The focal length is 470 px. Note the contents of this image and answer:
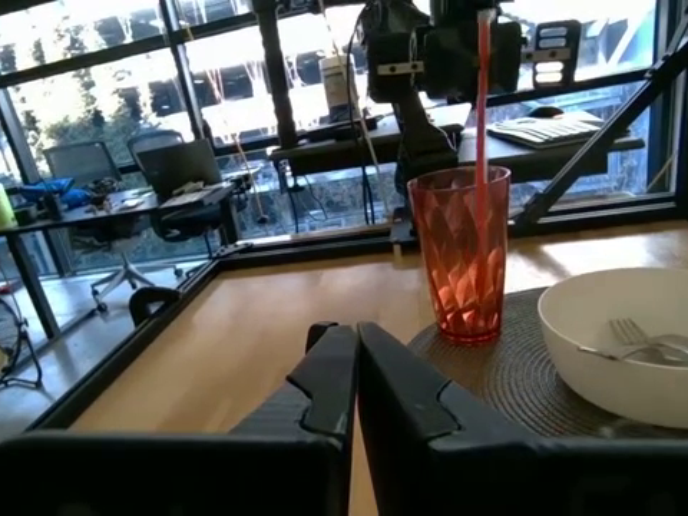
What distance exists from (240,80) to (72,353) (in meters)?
2.13

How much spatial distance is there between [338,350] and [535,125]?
125.7cm

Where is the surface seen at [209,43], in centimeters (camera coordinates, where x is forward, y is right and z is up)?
(321.4, -94.8, 151.2)

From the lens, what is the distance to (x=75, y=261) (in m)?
3.64

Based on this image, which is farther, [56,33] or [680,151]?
[56,33]

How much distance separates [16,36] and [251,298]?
3.85 meters

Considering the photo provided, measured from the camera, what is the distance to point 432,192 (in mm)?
422

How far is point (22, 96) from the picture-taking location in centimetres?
339.8

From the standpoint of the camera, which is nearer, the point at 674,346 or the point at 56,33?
the point at 674,346

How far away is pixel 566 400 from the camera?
366 millimetres

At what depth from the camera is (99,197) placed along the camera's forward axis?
2.55 m

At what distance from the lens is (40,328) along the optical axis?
2970mm

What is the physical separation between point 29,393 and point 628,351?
2.67 m

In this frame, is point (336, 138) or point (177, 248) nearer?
point (336, 138)

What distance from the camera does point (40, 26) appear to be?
10.635ft

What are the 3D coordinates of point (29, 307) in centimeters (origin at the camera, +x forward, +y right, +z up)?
(314.7, -225.3, -35.4)

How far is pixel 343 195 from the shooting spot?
3118mm

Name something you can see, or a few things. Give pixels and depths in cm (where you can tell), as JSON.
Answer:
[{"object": "thin red utensil", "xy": [480, 99]}, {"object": "cup", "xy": [466, 265], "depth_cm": 43.6}, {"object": "metal fork", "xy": [652, 344], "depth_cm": 40.6}]
